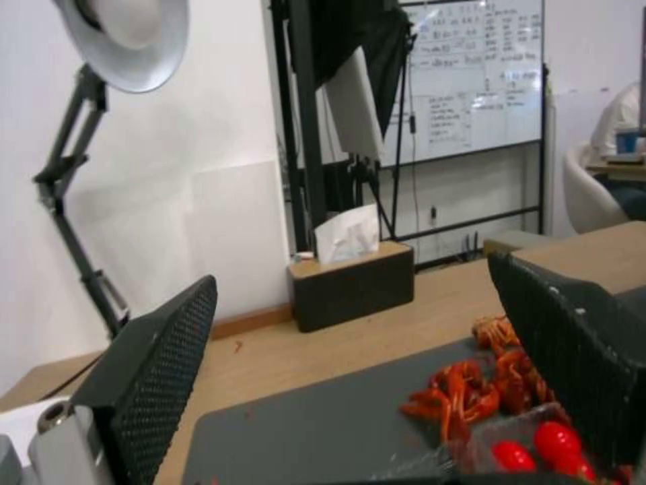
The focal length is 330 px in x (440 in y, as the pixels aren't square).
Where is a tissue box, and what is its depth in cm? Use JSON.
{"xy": [333, 294], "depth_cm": 57.8}
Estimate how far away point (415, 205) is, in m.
2.903
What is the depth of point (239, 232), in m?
0.582
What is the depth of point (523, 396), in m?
0.372
